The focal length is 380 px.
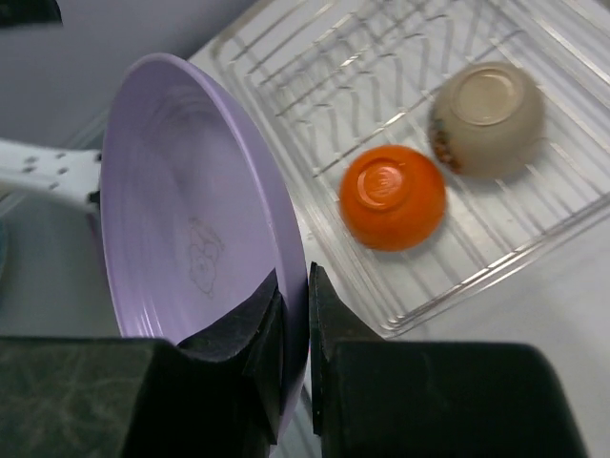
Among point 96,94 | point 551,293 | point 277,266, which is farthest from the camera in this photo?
point 96,94

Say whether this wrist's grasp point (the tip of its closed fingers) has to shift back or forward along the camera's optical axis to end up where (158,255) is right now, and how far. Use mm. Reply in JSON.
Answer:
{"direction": "forward", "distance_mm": 82}

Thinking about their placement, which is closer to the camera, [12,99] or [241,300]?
[241,300]

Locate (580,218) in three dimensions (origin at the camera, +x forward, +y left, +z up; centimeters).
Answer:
(36.1, -26.2, 0.8)

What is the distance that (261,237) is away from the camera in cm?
16.3

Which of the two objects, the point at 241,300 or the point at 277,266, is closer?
the point at 277,266

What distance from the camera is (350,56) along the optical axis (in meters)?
0.51

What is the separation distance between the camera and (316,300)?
104 millimetres

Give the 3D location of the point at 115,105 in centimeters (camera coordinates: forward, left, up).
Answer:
(20.0, 10.6, 6.5)

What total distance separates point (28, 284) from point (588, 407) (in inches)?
32.52

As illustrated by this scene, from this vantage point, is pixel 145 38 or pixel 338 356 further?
pixel 145 38

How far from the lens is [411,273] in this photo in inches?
16.23

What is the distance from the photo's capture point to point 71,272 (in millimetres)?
624

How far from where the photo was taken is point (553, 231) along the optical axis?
14.51 inches

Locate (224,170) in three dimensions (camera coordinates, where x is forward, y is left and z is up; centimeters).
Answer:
(17.6, 4.1, 2.7)

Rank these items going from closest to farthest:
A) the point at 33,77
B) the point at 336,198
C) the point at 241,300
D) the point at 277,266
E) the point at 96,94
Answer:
the point at 277,266
the point at 241,300
the point at 336,198
the point at 33,77
the point at 96,94

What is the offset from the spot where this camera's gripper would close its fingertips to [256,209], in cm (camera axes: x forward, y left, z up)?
(1.4, 1.9, 2.6)

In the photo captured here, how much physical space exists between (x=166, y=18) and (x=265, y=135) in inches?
10.51

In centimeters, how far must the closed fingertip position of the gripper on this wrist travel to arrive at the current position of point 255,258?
2.9

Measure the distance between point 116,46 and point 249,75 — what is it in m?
0.23

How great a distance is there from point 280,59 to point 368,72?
14.4 centimetres

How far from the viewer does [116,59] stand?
2.002 feet

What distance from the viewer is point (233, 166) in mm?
169

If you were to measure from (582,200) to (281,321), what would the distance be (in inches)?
15.40

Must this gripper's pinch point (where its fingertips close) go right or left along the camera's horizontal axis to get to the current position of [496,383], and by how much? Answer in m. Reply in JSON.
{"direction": "right", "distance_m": 0.021}

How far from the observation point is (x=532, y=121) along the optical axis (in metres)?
0.33

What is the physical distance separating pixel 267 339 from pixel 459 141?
0.32 metres
